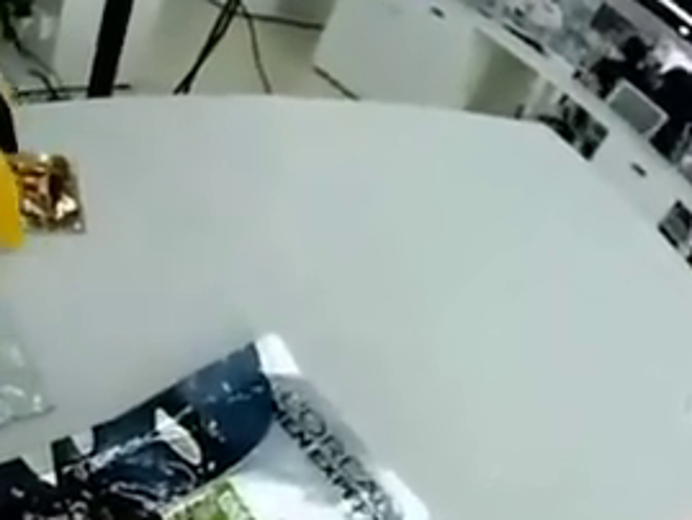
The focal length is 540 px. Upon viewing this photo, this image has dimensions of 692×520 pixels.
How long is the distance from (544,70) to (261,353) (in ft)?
8.54

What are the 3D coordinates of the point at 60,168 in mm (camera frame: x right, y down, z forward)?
(-147, -52, 256)

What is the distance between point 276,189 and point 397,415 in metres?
0.16

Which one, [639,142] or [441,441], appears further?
[639,142]

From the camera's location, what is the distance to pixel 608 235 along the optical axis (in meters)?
0.67

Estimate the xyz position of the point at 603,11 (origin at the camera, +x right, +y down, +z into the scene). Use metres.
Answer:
(2.813, -2.532, 4.755)

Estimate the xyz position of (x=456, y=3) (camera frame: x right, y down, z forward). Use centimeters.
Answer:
(73.0, -148.0, 291.4)

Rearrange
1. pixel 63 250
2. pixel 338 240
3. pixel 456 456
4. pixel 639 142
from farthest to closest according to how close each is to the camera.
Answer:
pixel 639 142 > pixel 338 240 > pixel 456 456 > pixel 63 250

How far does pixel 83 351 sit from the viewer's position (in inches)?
7.31

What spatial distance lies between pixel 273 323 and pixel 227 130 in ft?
0.59

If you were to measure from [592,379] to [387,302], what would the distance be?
0.18 metres

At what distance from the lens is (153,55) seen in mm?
2293

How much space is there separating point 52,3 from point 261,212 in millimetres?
1762

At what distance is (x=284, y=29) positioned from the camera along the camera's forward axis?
3427 millimetres

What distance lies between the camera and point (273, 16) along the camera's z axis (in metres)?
3.44

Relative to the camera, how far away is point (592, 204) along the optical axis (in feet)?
2.44

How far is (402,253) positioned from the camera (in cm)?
35.2

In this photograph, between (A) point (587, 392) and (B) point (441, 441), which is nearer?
(B) point (441, 441)

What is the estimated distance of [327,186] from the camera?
37.2 centimetres

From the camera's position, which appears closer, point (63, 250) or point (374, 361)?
point (63, 250)

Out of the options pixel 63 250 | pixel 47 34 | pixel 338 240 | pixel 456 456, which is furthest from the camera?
pixel 47 34

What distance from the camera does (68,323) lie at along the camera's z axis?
192 mm

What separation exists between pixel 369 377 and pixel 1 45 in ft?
6.85
